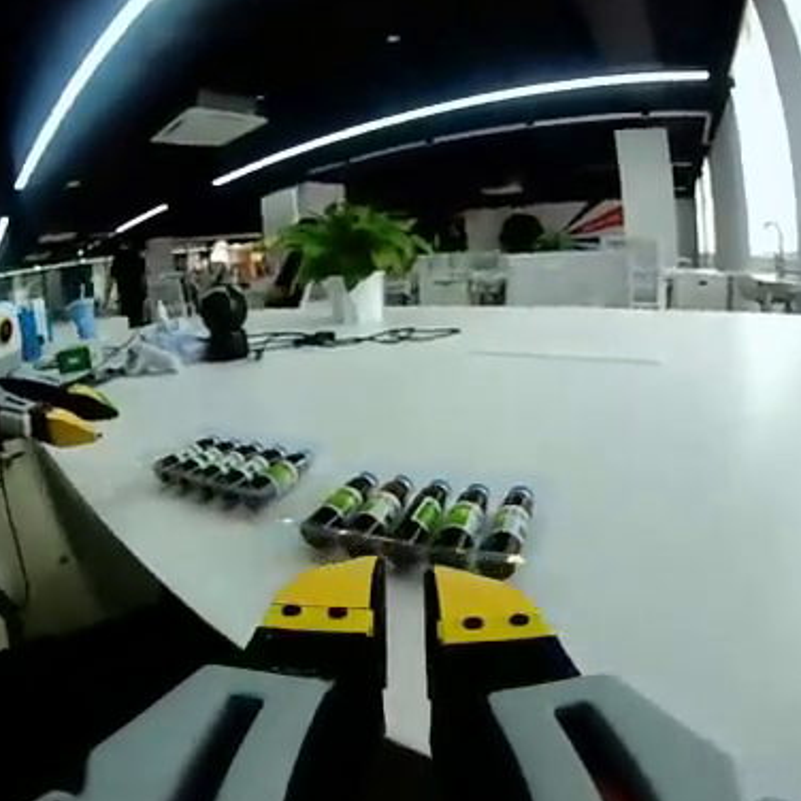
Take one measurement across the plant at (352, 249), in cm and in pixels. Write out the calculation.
True size ≈ 20.1 cm
Endpoints: (340, 204), (361, 280)
Apparent size = sqrt((361 - 340)^2 + (280 - 204)^2) = 79 px
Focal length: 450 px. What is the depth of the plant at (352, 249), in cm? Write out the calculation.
Depth = focal length * true size / apparent size = 450 * 20.1 / 79 = 114.5 cm
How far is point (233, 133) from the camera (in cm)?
412.0
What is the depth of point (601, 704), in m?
0.05
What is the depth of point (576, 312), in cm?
108.6
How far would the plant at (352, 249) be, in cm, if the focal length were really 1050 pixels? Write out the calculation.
Depth = focal length * true size / apparent size = 1050 * 20.1 / 79 = 267.2 cm
